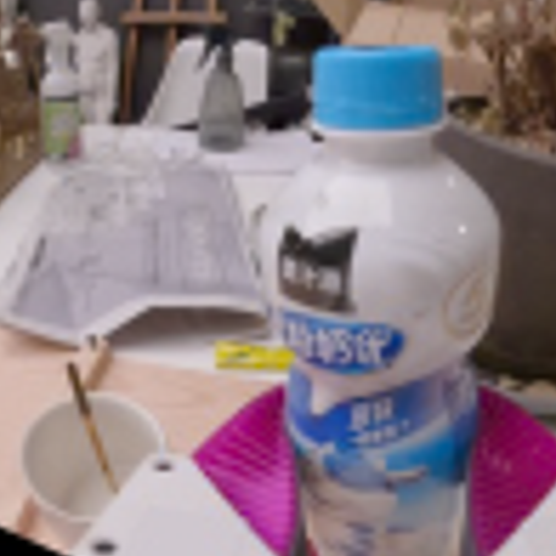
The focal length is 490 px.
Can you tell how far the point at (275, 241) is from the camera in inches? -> Roughly 4.2 inches
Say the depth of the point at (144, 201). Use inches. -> Roughly 25.0 inches
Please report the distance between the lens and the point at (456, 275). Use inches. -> Roughly 3.7 inches
